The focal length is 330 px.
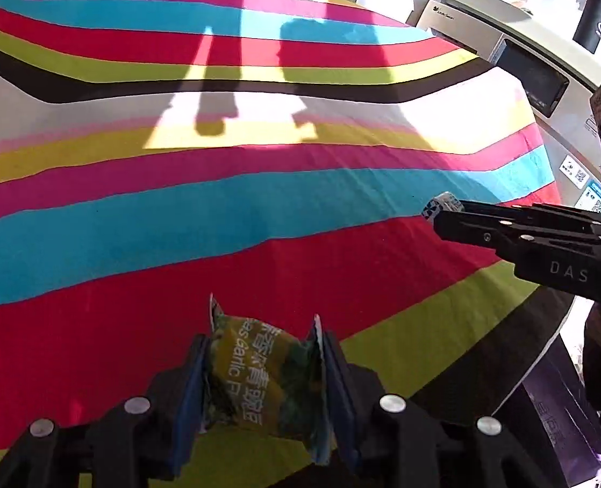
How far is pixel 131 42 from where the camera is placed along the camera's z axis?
0.339 meters

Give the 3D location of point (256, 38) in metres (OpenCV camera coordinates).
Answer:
(-0.062, -0.333, 0.456)

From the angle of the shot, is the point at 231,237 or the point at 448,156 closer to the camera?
the point at 231,237

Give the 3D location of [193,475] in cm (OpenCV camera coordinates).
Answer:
(-3.8, 8.7, 9.7)

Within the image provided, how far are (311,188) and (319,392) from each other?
0.573 feet

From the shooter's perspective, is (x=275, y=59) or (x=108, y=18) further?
(x=275, y=59)

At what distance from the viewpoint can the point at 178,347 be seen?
134 millimetres

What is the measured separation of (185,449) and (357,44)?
66.0cm

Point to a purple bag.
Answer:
[558,423]

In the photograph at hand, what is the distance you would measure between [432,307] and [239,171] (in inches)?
6.61

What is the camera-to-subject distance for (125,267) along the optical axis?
0.152m

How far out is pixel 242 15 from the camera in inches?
17.20

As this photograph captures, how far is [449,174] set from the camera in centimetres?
38.6

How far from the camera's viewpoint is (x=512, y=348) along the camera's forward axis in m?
0.199

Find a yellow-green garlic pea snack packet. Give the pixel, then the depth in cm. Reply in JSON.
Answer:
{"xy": [262, 381], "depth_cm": 10.4}

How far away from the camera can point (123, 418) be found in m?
0.062

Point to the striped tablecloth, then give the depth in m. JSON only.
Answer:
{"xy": [106, 241], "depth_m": 0.159}

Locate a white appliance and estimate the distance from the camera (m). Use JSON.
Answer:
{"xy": [509, 36], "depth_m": 0.491}

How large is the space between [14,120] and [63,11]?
0.728 feet

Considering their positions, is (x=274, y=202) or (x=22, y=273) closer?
(x=22, y=273)

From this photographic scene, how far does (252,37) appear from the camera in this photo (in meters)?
0.452
